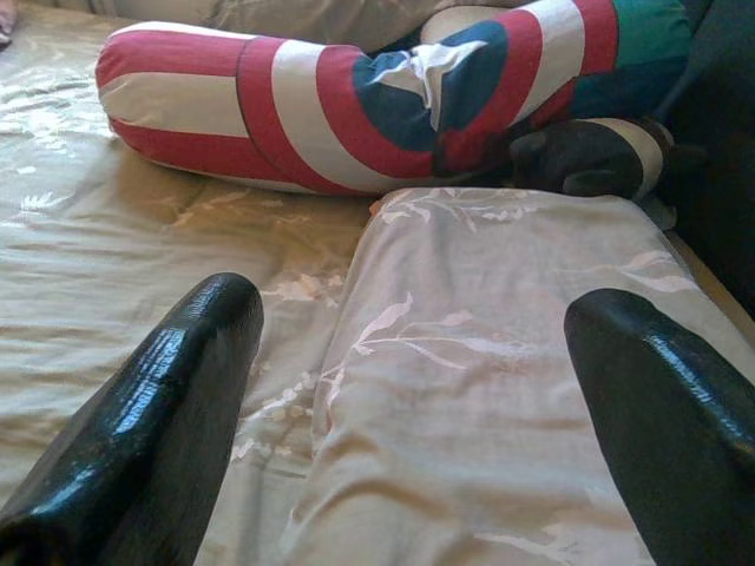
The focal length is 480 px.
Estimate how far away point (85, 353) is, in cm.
48.0
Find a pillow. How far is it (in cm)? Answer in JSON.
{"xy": [289, 114], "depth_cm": 61.6}
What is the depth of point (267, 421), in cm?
44.1
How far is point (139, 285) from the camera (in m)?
0.561
